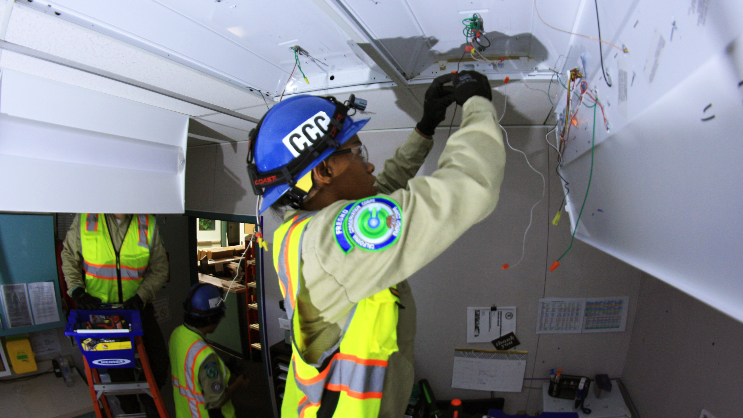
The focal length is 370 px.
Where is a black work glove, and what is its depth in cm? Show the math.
Position in the image: (436, 104)
Endpoints: (424, 134), (449, 73)
Size in pixels = √((449 - 424)² + (134 - 73)²) = 66 px
True size ≈ 18.3 cm
Depth = focal length · true size / size in pixels = 370 · 18.3 / 66 = 102.6 cm
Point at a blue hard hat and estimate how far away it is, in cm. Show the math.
Position in the image: (295, 137)
Endpoints: (259, 173), (332, 102)
Size in pixels = √((332 - 259)² + (173 - 102)²) = 102 px
True size ≈ 24.9 cm
Depth = focal length · true size / size in pixels = 370 · 24.9 / 102 = 90.3 cm
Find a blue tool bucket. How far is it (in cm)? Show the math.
Position in the image: (108, 354)
Endpoints: (67, 324), (136, 348)
Size in pixels = √((136 - 67)² + (348 - 324)²) = 73 px
True size ≈ 32.9 cm
Depth = focal length · true size / size in pixels = 370 · 32.9 / 73 = 166.8 cm
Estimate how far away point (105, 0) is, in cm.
83.2
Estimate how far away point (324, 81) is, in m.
1.221
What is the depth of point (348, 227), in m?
0.714
